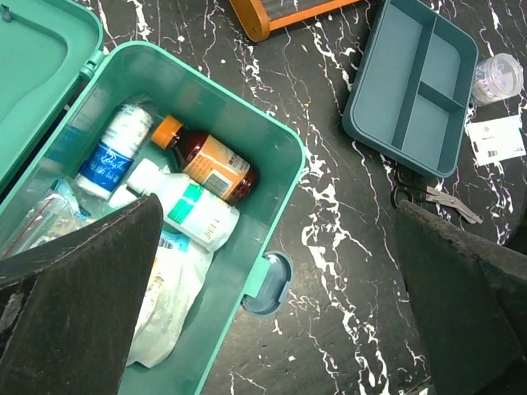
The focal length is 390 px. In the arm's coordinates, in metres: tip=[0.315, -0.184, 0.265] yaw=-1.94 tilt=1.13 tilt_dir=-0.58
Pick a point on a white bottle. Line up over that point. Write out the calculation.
White bottle: pixel (192, 209)
Going straight down, the gripper lands at: (181, 226)
Offset right in the image ≈ 0.006 m
Offset up in the image ≈ 0.014 m
Image right, in the arm's axes = (cos(yaw), sin(yaw)) = (cos(-1.94), sin(-1.94)) = (-0.361, -0.933)
Image up, in the arm's axes = (-sin(yaw), cos(yaw)) = (0.933, -0.361)
Move = offset right * image right + offset up * image up = 0.006 * (-0.361, -0.933) + 0.014 * (0.933, -0.361) = (0.011, -0.011) m
New position = tip + move = (0.315, -0.184) + (0.011, -0.011) = (0.326, -0.195) m
Distance to move = sqrt(0.011^2 + (-0.011)^2) = 0.016 m
Already lined up (within 0.02 m)? 0.016 < 0.02, so yes
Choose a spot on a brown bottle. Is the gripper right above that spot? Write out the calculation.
Brown bottle: pixel (203, 157)
Going straight down, the gripper lands at: (181, 226)
Offset right in the image ≈ 0.014 m
Offset up in the image ≈ 0.060 m
Image right, in the arm's axes = (cos(yaw), sin(yaw)) = (cos(-1.94), sin(-1.94)) = (-0.361, -0.933)
Image up, in the arm's axes = (-sin(yaw), cos(yaw)) = (0.933, -0.361)
Move = offset right * image right + offset up * image up = 0.014 * (-0.361, -0.933) + 0.060 * (0.933, -0.361) = (0.051, -0.035) m
New position = tip + move = (0.315, -0.184) + (0.051, -0.035) = (0.366, -0.219) m
Distance to move = sqrt(0.051^2 + (-0.035)^2) = 0.062 m
Lined up (within 0.02 m)? 0.062 >= 0.02, so no
